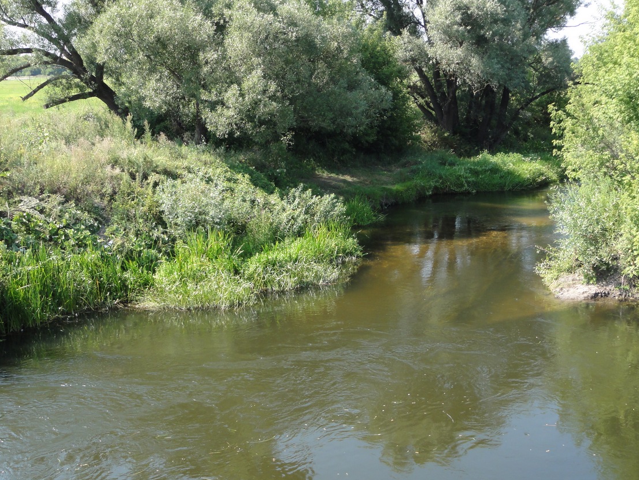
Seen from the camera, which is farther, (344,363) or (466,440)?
(344,363)

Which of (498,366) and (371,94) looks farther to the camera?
(371,94)

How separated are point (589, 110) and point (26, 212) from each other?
12832mm

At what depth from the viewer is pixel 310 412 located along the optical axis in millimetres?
7214

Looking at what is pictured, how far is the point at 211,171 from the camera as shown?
15.7m

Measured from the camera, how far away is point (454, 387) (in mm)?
7797

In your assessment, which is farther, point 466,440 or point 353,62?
point 353,62

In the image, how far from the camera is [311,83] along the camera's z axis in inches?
814

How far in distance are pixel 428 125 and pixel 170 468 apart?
28.3m

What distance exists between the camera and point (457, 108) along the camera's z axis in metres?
33.2

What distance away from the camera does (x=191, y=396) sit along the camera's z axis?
25.0 feet

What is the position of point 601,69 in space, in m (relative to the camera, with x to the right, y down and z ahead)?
(6.42, -3.88, 12.64)

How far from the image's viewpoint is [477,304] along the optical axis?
11178 mm

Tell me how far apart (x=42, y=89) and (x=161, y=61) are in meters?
8.94

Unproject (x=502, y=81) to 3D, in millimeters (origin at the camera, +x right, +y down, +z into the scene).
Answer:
(9050, -7793, 27441)

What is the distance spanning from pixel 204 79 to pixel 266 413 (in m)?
13.8

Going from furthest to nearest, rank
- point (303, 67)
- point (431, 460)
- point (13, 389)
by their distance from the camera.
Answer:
point (303, 67) > point (13, 389) > point (431, 460)

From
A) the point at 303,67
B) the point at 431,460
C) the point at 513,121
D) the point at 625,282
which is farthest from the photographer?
the point at 513,121

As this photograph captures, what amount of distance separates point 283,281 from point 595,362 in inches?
253

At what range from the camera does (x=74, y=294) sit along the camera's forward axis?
10.7 meters

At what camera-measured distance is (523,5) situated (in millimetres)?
29966

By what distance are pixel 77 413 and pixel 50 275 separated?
13.3 ft

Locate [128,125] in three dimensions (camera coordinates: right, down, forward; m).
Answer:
(-6.05, -3.63, 17.80)
